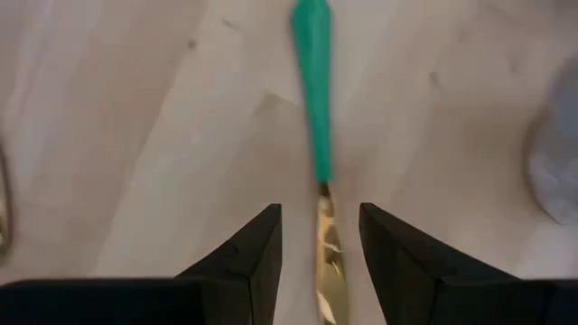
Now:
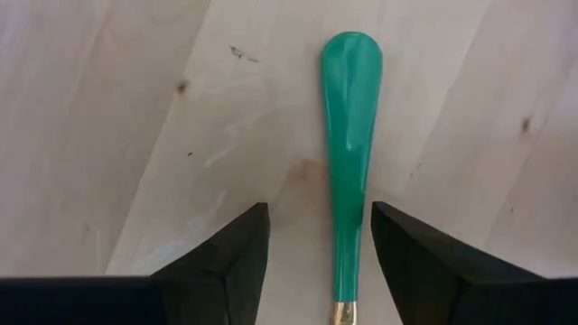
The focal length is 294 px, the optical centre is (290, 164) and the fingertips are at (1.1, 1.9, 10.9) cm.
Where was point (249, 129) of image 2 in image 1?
[240, 74]
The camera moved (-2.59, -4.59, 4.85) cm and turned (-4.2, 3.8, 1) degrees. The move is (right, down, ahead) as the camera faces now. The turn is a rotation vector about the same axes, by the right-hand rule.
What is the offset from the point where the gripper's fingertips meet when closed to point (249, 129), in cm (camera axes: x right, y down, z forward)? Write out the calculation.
Match in image 1: (240, 74)
Lens distortion: small
Corrected for the turn = (240, 74) rotated by (4.2, -3.8, -1) degrees = (216, 49)
Shift in y = 49 − 129 = -80 px
Pixels from centre = 49 − 164 = -115 px
Depth = (focal length × move down − pixels from centre × move ahead) ÷ shift = (294 × (-4.59) − (-115) × 4.85) ÷ (-80) = (-1349.46 − (-557.75)) ÷ (-80) = -791.71 ÷ (-80) = 9.9 cm
Right of the camera = (x − centre x) × depth ÷ focal length = (249 − 290) × 9.9 ÷ 294 = -1.4 cm
Down from the camera = (y − centre y) × depth ÷ focal length = (129 − 164) × 9.9 ÷ 294 = -1.2 cm
Offset = (right, down, depth) − fingertips = (-1.4, -1.2, 9.9) − (1.1, 1.9, 10.9) = (-2.5, -3.1, -1.0) cm
Would closing now pinch that exact spot? no
